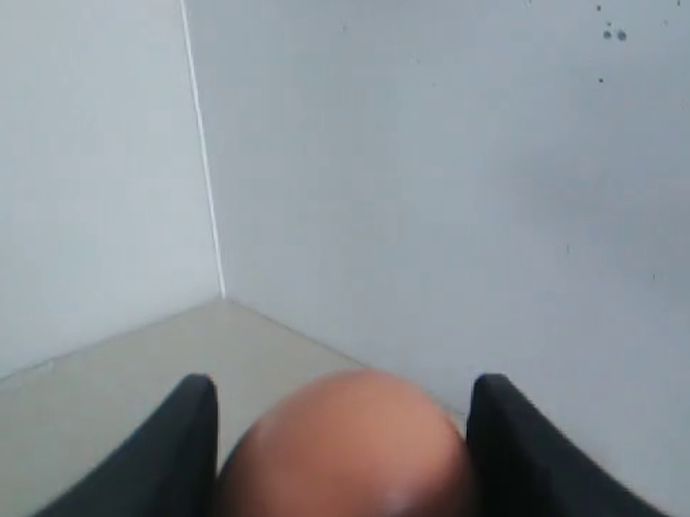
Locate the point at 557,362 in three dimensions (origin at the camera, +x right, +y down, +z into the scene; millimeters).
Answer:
(158, 77, 520)

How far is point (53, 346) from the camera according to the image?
2.550 ft

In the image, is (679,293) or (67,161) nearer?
(679,293)

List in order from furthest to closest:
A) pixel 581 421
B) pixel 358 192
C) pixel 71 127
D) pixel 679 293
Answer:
pixel 71 127, pixel 358 192, pixel 581 421, pixel 679 293

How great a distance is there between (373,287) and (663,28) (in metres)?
0.359

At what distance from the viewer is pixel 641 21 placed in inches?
15.37

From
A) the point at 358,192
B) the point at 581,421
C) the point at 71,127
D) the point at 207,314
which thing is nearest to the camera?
the point at 581,421

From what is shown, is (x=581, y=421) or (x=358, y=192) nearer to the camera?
(x=581, y=421)

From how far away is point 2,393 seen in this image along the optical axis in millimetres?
728

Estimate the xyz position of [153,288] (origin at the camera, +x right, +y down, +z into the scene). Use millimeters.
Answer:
(-230, 36, 841)

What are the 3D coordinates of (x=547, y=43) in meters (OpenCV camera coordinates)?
(0.129, -0.137, 0.441)

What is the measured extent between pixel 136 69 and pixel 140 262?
219mm

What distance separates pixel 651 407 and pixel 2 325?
2.035 feet

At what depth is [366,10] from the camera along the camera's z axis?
55.6 centimetres

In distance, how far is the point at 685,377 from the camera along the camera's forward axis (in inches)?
17.25

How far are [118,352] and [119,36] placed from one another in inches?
13.67

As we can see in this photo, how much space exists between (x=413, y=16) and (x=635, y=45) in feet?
0.589

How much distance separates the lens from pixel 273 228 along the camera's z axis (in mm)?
772

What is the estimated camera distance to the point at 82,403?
695 mm

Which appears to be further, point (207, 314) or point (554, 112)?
point (207, 314)

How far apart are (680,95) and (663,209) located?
0.221 ft

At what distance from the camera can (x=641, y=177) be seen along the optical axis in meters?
0.418

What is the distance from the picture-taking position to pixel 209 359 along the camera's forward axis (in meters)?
0.762
